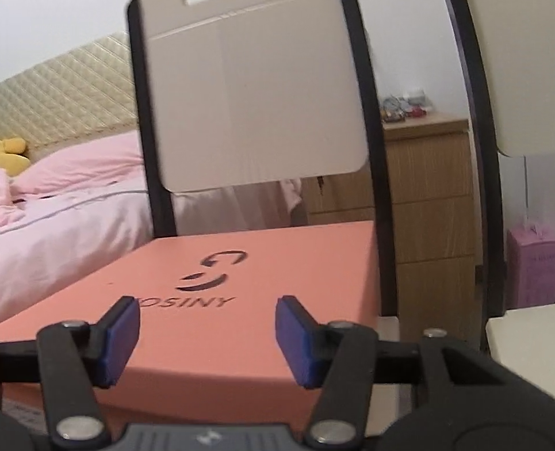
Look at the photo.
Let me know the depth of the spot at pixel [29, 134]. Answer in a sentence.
That's 153.0 centimetres.
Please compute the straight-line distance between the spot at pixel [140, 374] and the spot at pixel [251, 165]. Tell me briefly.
Approximately 38.0 centimetres.
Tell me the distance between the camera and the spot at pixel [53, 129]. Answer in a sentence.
That's 148.9 centimetres.
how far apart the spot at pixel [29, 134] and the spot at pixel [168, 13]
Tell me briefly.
Best guess: 129.4 centimetres.
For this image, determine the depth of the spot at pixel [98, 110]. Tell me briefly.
142.3 centimetres or so.
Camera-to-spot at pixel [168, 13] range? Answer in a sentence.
The depth is 56.4 centimetres.
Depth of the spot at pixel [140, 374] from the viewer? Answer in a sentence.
I'd say 22.9 centimetres.
